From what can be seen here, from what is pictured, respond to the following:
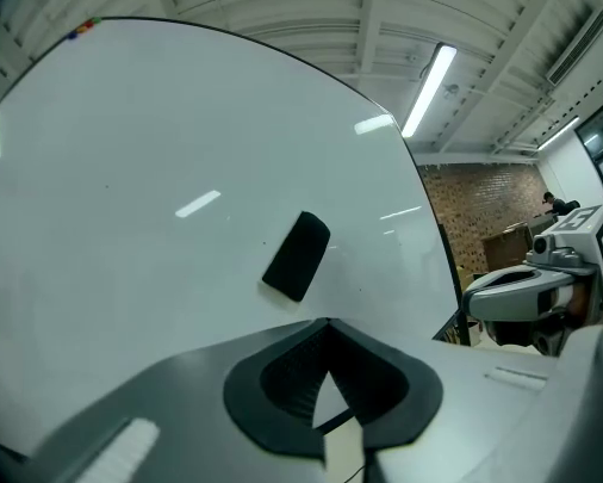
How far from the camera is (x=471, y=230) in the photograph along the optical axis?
222.5cm

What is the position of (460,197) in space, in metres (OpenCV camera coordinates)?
(2.769, -0.768, 2.371)

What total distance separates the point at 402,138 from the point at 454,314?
0.728 meters

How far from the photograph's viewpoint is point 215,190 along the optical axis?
222 millimetres

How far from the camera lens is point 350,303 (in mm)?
270

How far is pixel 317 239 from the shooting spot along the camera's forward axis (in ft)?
0.900

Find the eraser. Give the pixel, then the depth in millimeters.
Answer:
(297, 257), 250 millimeters

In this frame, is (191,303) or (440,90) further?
(440,90)

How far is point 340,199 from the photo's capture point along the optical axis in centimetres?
32.5

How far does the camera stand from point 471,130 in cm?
210.4

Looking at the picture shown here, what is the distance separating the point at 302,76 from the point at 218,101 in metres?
0.310

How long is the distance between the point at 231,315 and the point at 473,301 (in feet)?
0.787

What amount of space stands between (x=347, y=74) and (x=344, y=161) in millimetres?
1949

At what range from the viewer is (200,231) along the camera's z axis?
0.660 feet

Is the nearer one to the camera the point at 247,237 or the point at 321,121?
the point at 247,237

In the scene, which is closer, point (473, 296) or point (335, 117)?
point (473, 296)

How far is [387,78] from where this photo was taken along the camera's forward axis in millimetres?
1374

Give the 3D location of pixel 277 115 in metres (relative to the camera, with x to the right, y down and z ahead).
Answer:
(-0.055, -0.248, 0.312)
